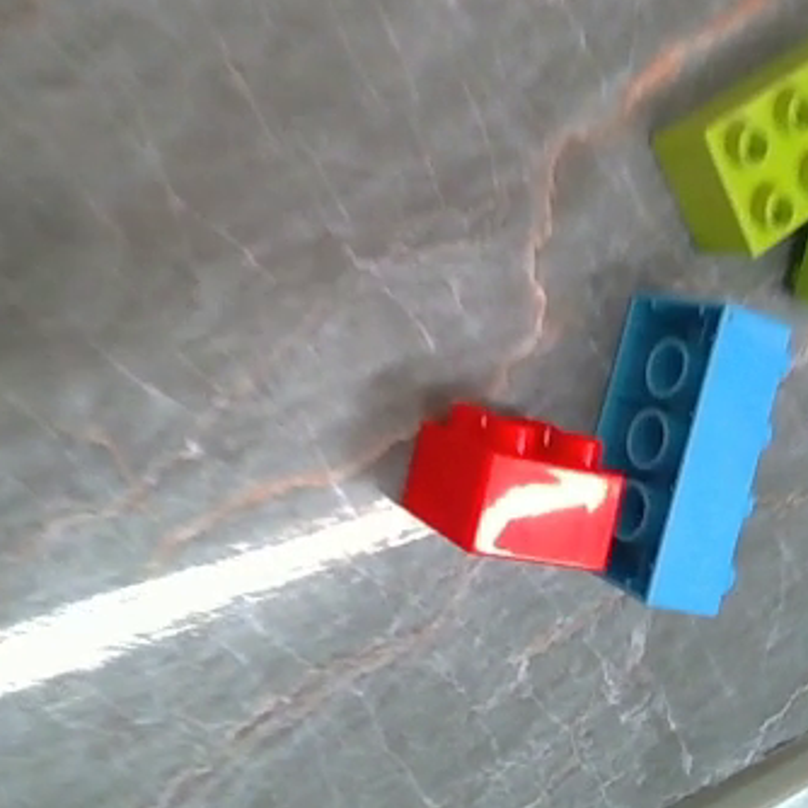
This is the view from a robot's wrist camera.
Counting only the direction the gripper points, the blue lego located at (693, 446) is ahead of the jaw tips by 9.0 cm.
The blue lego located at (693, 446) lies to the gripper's right.
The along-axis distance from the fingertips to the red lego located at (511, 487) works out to 7.3 cm.
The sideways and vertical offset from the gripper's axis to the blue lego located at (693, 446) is 5.8 cm right and 4.5 cm down.
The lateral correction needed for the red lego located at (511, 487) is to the right.
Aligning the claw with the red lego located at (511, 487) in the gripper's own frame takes 1.9 cm right and 4.2 cm down.
